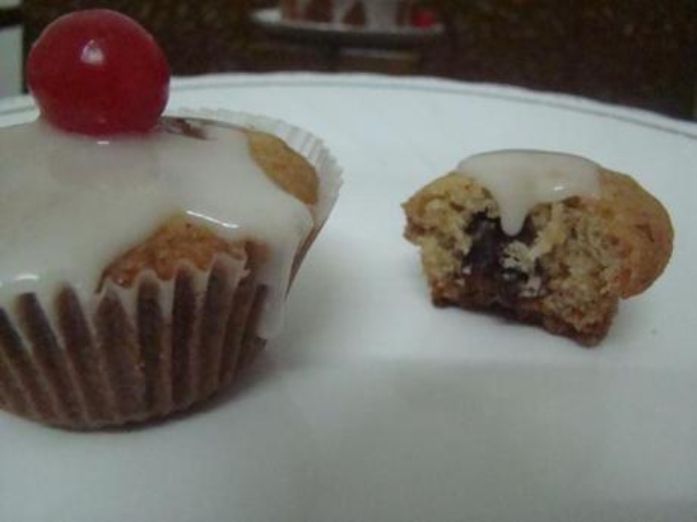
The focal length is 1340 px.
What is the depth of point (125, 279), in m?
0.179
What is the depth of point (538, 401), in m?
0.199
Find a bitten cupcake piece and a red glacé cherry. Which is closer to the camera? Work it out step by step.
Bitten cupcake piece: at (540, 238), depth: about 21.1 cm
Red glacé cherry: at (99, 74), depth: about 18.7 cm
Depths: 18.7 < 21.1
Closer to the camera: red glacé cherry
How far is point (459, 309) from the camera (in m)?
0.221
